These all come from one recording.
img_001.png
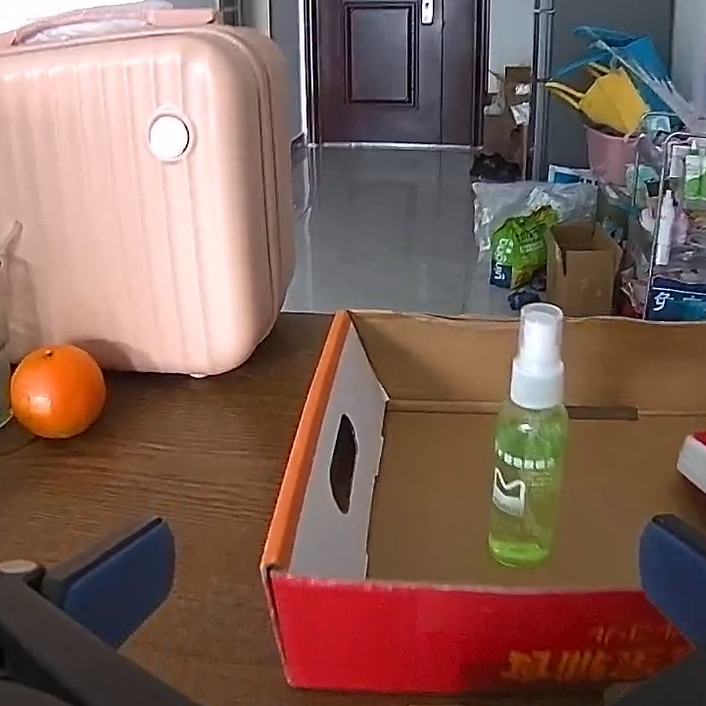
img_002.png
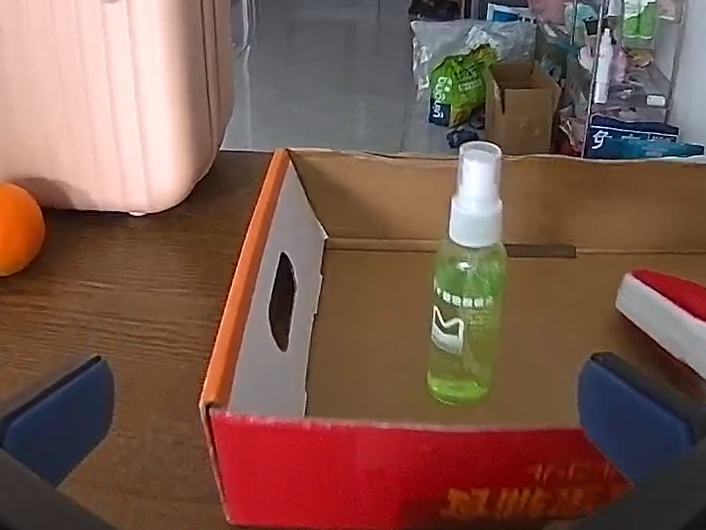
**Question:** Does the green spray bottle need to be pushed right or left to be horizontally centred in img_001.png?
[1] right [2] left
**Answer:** 2

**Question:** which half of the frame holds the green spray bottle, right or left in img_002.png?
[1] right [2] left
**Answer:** 1

